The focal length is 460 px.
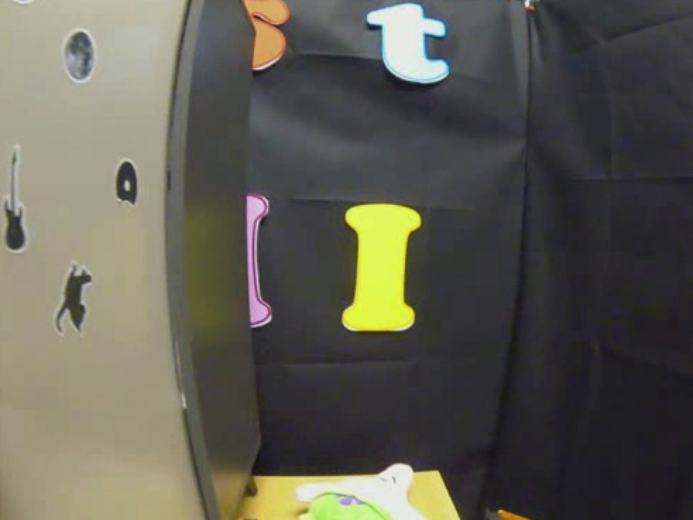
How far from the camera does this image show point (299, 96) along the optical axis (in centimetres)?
90.3

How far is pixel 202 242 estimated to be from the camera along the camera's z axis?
48.4cm

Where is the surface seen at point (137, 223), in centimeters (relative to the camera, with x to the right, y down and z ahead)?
(-17.7, -3.9, 35.7)

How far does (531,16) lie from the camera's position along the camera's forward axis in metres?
0.94

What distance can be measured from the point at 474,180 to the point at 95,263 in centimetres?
84.0

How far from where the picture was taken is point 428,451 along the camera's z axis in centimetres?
98.3

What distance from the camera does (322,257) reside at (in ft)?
3.02

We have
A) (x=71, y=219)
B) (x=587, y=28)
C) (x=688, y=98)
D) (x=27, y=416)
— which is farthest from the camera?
(x=587, y=28)

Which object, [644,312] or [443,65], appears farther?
[443,65]

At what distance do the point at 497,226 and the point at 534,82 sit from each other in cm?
42.0

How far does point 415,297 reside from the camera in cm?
95.6

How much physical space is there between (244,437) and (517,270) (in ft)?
2.33

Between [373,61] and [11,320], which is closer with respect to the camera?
[11,320]

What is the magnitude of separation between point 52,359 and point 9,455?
0.07 metres

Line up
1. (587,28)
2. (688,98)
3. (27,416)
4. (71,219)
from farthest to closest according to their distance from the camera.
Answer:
(587,28)
(688,98)
(71,219)
(27,416)

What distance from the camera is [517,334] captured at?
38.25 inches

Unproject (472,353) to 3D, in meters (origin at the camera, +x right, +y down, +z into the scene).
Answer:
(0.286, 0.238, 0.979)

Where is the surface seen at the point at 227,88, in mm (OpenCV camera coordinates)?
(-161, -269, 567)

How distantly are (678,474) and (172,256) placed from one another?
0.83m

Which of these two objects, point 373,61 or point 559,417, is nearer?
point 559,417

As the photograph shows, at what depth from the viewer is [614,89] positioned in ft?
2.39

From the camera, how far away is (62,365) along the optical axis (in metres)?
0.23

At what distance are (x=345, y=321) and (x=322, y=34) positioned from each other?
2.377 ft
